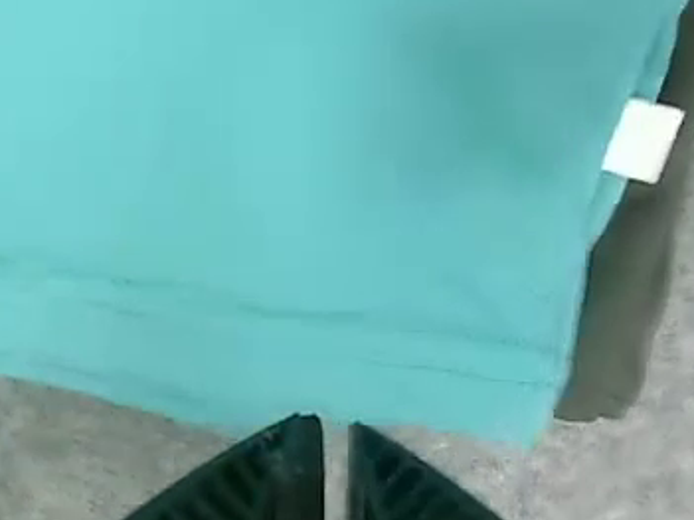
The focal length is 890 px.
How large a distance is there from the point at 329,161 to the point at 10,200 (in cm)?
5.7

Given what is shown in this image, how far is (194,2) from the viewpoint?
14.7 cm

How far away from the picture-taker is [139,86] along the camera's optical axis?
152mm

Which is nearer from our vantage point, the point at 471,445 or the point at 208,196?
the point at 208,196

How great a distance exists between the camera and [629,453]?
0.718 feet

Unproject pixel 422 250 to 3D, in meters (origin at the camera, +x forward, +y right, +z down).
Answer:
(0.157, 0.013, -0.002)

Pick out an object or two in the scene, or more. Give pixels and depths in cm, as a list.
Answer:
- dark shirt (631, 329): 17.4 cm

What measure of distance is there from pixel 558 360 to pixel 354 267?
4.2 cm

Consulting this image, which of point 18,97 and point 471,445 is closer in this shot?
point 18,97

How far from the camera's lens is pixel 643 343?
0.582 feet

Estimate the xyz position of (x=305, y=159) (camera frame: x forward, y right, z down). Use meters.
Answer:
(0.154, -0.007, -0.017)

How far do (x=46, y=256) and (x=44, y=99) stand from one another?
2.9 centimetres

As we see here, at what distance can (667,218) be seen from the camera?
174 millimetres

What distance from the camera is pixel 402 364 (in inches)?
6.40

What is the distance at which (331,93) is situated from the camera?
5.90 inches

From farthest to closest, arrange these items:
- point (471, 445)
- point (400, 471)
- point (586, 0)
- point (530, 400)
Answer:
point (471, 445) > point (530, 400) > point (586, 0) > point (400, 471)

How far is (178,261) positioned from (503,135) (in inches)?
2.42

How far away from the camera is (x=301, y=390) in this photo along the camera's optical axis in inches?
6.51
